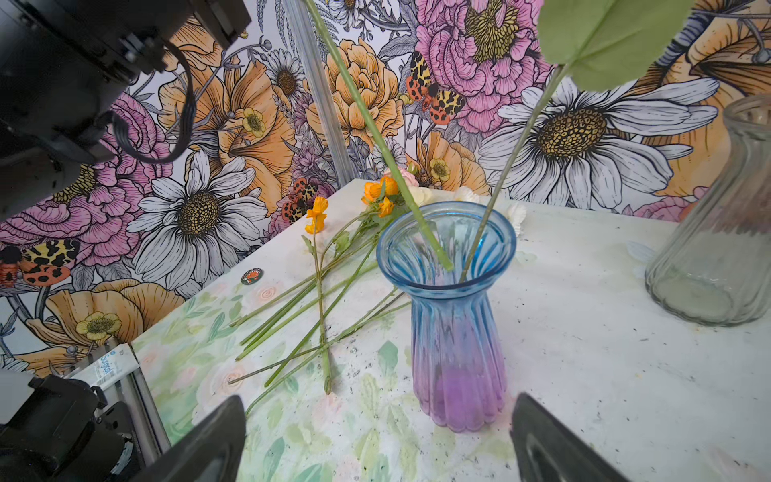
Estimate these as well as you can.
If a sonar at the camera pinged, whose echo would come back first, the smooth stem located at (x=381, y=302) or the vase located at (x=459, y=370)? -> the vase
From the wrist camera's view, if the gripper slides right, is it moving away from or toward the vase located at (x=459, y=370)? -> toward
